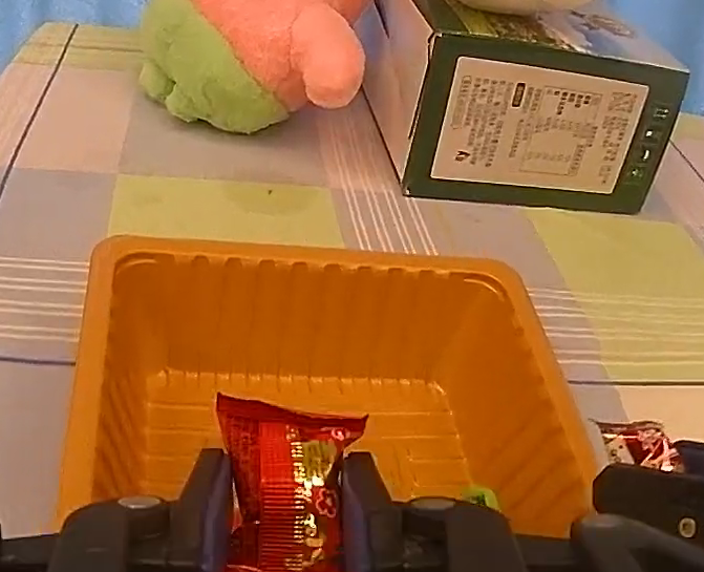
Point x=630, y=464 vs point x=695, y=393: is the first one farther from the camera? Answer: No.
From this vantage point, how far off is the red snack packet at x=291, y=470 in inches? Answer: 5.8 inches.
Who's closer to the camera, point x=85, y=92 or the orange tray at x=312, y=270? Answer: The orange tray at x=312, y=270.
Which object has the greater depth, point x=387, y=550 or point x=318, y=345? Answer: Point x=318, y=345.
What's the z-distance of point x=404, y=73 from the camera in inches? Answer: 21.7 inches.
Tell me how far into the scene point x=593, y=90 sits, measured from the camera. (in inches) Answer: 20.7 inches.
